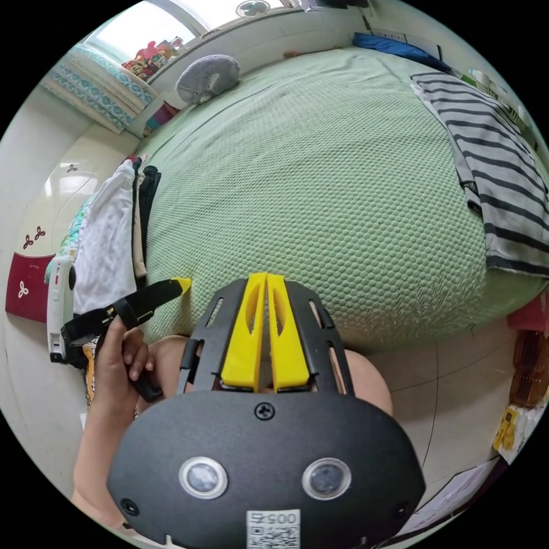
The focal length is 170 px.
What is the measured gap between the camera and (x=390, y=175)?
144 mm

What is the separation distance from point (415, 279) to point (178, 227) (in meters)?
0.352

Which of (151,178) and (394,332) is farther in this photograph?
(151,178)

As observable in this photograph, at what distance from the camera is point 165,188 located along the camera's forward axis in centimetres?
35.2

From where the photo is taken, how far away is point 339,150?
0.585 feet

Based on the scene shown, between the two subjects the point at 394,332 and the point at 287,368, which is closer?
the point at 287,368

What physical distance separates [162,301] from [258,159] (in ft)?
0.815

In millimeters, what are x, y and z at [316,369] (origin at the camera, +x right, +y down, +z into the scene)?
(17, 38, 61)

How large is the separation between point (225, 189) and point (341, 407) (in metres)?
0.292

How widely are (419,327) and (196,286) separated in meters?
0.269

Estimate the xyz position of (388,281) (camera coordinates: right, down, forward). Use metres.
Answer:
(0.100, 0.005, 0.132)

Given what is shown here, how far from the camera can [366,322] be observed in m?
0.144

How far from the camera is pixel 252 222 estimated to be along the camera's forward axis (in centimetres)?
20.6

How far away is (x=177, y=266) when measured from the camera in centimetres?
24.9

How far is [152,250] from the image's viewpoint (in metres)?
0.309

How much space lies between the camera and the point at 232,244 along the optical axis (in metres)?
0.211

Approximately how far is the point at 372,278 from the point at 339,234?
0.167 ft

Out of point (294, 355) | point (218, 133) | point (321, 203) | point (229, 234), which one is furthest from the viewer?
point (218, 133)

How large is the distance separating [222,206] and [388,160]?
0.234 metres

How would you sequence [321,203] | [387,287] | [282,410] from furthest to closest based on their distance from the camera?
1. [321,203]
2. [387,287]
3. [282,410]

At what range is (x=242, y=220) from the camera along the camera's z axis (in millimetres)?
214

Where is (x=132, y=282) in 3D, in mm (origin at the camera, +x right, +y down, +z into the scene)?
(-272, 12, 259)

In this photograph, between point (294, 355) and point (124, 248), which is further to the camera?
point (124, 248)
